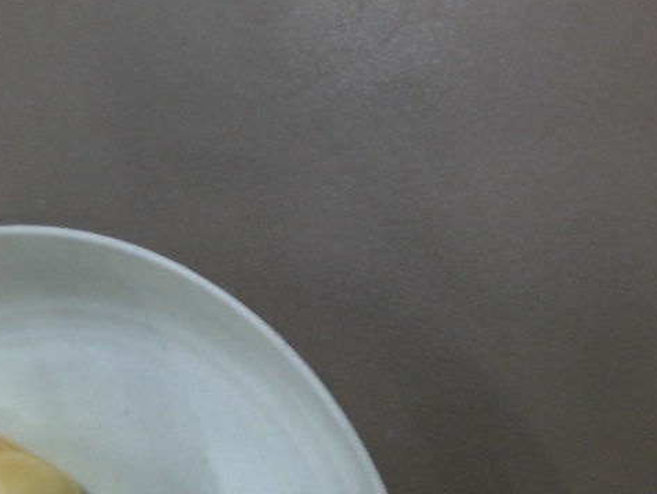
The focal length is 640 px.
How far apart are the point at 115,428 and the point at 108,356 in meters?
0.02

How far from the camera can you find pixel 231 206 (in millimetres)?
173

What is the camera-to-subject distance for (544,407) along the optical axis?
15.1 centimetres

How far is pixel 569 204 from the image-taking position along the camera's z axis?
0.16m

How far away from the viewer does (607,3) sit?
0.16m

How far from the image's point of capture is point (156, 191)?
17.7cm

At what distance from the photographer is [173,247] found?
174mm

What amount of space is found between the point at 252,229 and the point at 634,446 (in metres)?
0.11

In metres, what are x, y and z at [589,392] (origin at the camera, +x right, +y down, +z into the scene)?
(0.062, 0.034, 0.149)

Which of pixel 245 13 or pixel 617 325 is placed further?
pixel 245 13

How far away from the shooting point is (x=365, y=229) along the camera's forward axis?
165mm

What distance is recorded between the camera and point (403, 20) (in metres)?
0.17

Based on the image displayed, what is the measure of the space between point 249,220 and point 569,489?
0.337 ft

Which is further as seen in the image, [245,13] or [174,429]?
[245,13]

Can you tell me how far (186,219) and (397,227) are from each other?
0.189 ft

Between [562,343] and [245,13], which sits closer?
[562,343]

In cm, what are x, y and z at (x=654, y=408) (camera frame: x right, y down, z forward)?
(7.6, 3.7, 14.6)

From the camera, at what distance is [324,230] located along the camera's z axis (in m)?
0.17

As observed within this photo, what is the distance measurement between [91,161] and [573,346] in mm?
138

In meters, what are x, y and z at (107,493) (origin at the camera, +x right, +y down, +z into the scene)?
(-0.056, 0.062, 0.159)

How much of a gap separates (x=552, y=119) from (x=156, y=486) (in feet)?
0.44
